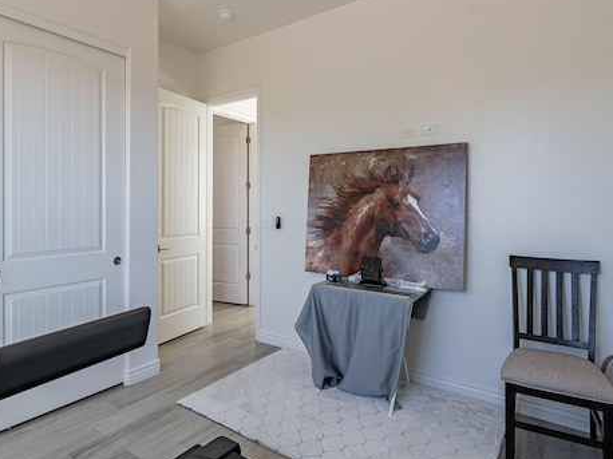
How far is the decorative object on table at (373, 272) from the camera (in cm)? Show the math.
Edge pixels: (372, 256), (372, 285)
Physical size ≈ 20.4 cm
Apparent size = 285 − 256 = 29 px
Focal length ≈ 380 px
Distance = focal length × physical size ÷ apparent size = 380 × 20.4 ÷ 29 = 267.3 cm
